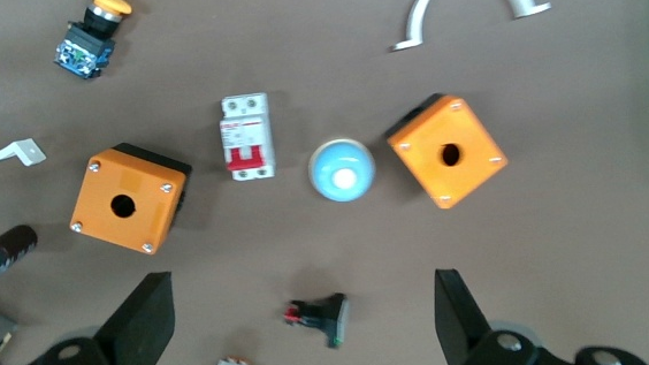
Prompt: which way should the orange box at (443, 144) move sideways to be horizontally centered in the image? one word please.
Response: left

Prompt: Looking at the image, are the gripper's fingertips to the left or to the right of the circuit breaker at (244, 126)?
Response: right

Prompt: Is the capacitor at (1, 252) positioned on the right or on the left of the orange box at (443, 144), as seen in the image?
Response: left

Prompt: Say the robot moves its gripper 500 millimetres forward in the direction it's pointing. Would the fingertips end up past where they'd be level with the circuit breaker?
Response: yes

